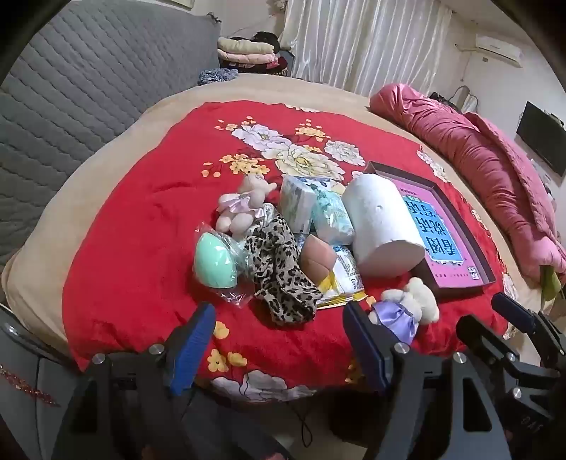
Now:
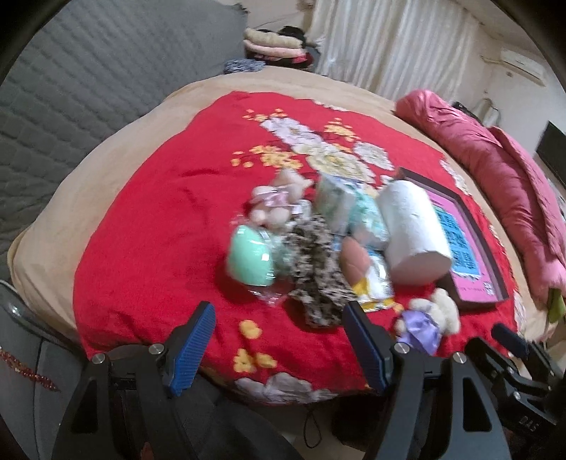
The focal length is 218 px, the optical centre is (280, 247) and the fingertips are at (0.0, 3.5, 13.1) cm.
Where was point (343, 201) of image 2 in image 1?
[303, 200]
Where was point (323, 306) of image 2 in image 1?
[286, 303]
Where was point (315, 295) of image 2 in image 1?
[277, 293]
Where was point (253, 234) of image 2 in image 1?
[216, 240]
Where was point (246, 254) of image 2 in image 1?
[209, 259]
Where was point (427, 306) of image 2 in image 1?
[401, 296]
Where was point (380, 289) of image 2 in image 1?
[349, 283]
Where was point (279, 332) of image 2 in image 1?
[248, 331]
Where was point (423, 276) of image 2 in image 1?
[393, 266]
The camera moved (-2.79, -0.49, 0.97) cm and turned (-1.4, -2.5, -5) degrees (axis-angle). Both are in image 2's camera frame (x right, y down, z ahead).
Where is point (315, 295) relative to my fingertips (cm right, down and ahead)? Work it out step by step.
Same point in image 1: (277, 293)
Lens distortion: small
With the camera's turn undone = (277, 293) rotated by (1.4, 2.5, 5) degrees = (283, 287)
Disparity in x = 283 − 315 = -32 px
Pixels from centre = 283 − 280 = 3 px
Depth = (focal length × move right − pixels from centre × move ahead) ÷ disparity = (218 × (-2.79) − 3 × 0.97) ÷ (-32) = (-608.22 − 2.91) ÷ (-32) = -611.13 ÷ (-32) = 19.1 cm
Right of the camera = (x − centre x) × depth ÷ focal length = (315 − 280) × 19.1 ÷ 218 = 3.1 cm
Down from the camera = (y − centre y) × depth ÷ focal length = (295 − 247) × 19.1 ÷ 218 = 4.2 cm
Offset = (right, down, depth) − fingertips = (3.1, 4.2, 19.1) − (0.0, 3.5, 13.1) = (3.1, 0.7, 6.0) cm
Would the fingertips close on that exact spot? no
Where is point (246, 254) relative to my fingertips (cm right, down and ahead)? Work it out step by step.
Same point in image 1: (209, 259)
Lens distortion: too large to triangulate
Depth by eye ≈ 18.5 cm
Right of the camera = (x − centre x) × depth ÷ focal length = (246 − 280) × 18.5 ÷ 218 = -2.9 cm
Down from the camera = (y − centre y) × depth ÷ focal length = (254 − 247) × 18.5 ÷ 218 = 0.6 cm
Offset = (right, down, depth) − fingertips = (-2.9, 0.6, 18.5) − (0.0, 3.5, 13.1) = (-2.9, -2.9, 5.4) cm
Would the fingertips close on that exact spot? no
